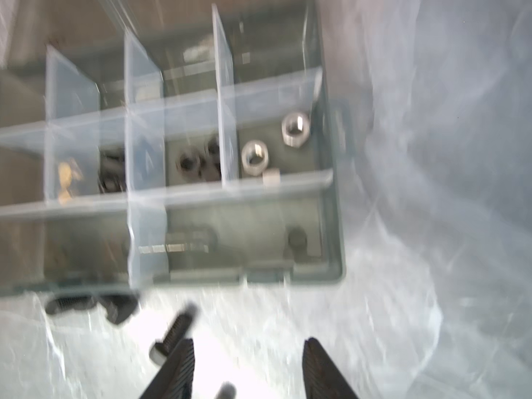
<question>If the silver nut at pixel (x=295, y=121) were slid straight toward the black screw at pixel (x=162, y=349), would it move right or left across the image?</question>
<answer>left</answer>
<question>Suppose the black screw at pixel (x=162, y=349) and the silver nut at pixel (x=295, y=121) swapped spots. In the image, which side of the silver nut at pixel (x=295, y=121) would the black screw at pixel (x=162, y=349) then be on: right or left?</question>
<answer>right</answer>
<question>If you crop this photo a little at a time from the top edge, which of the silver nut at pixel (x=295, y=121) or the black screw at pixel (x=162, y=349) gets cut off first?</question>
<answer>the silver nut</answer>
